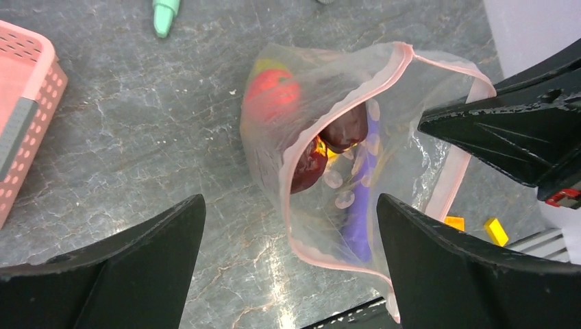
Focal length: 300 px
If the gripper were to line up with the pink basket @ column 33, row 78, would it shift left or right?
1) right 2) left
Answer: 2) left
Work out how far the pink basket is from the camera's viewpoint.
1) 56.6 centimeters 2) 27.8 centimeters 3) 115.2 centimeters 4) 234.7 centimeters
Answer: 2) 27.8 centimeters
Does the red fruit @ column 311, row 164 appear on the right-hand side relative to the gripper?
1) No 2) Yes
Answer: 2) Yes
